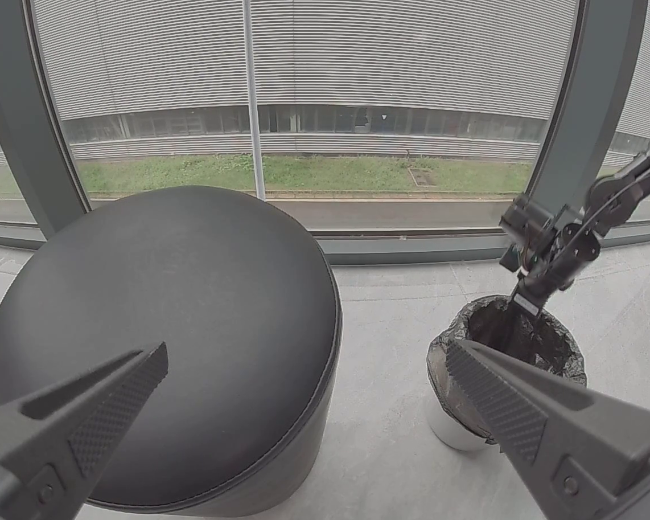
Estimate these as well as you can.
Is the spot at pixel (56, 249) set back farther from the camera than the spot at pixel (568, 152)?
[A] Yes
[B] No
[B]
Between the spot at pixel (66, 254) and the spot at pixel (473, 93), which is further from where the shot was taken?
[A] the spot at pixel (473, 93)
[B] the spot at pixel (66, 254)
[A]
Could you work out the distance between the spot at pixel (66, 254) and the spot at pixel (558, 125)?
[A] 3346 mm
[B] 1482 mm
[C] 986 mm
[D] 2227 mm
[C]
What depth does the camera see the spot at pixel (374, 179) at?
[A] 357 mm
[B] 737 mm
[B]
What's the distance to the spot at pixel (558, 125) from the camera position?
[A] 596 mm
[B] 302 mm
[A]
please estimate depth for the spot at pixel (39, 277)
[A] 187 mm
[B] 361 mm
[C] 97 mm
[A]
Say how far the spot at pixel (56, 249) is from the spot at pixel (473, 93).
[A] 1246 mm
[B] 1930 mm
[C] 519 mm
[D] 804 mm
[D]
